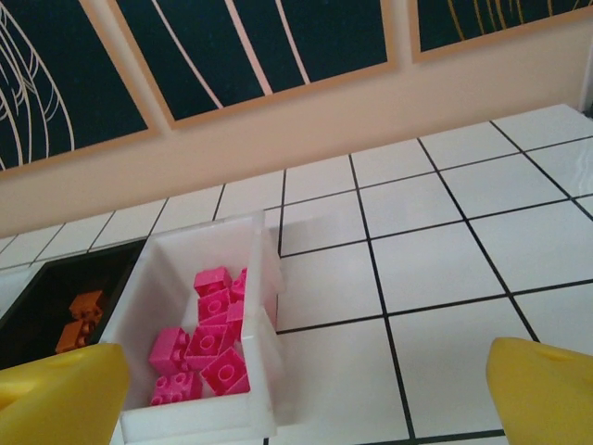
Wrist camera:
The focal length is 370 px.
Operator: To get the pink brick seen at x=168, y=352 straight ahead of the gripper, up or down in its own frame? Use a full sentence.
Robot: To aim directly at the pink brick seen at x=168, y=352, the end effector must shift, in its own frame, down.
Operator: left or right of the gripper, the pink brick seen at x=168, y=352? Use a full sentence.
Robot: The pink brick seen at x=168, y=352 is positioned to the gripper's left.
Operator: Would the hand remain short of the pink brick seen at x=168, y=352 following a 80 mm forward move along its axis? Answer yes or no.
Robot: yes
